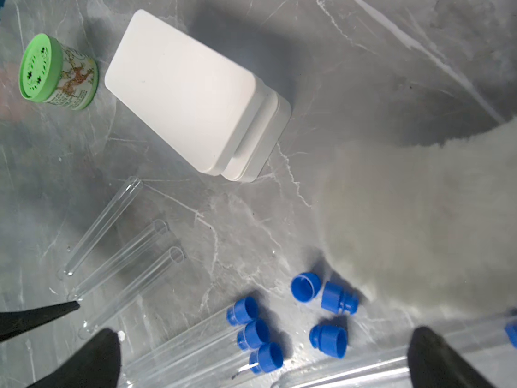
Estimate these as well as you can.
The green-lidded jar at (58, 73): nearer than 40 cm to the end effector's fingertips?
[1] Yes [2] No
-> [1] Yes
